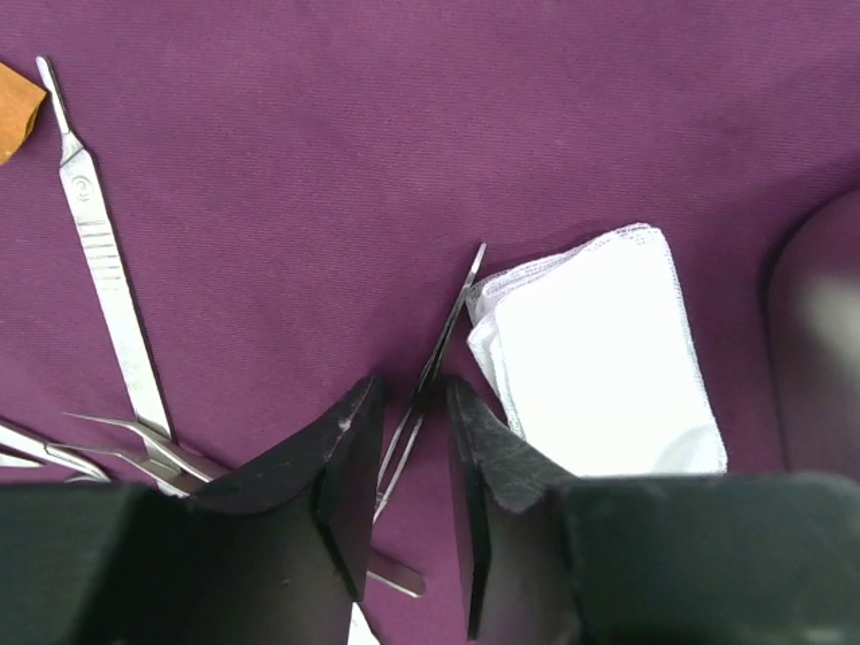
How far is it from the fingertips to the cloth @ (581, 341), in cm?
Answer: 4.9 cm
